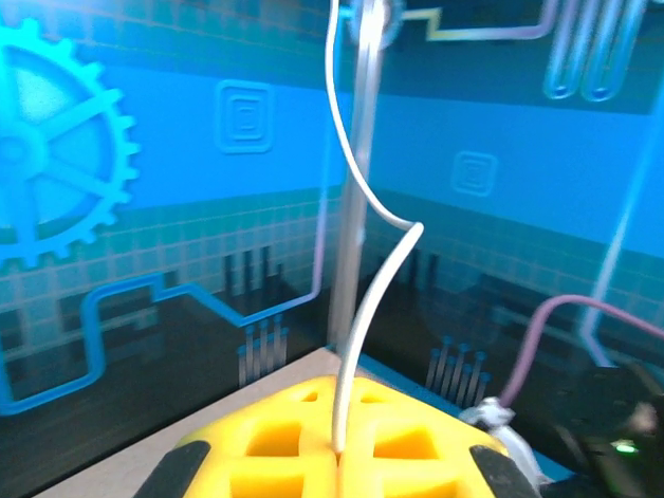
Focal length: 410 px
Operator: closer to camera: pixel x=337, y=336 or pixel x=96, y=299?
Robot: pixel x=96, y=299
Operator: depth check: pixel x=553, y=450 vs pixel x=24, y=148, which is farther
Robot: pixel x=553, y=450
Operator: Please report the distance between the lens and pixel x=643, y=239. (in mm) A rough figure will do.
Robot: 590 mm
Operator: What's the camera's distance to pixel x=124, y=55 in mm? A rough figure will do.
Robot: 526 mm
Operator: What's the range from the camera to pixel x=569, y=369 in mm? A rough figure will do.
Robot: 696 mm
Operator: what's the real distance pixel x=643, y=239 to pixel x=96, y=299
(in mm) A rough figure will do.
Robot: 795 mm
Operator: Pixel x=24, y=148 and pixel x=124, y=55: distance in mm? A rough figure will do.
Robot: 168 mm
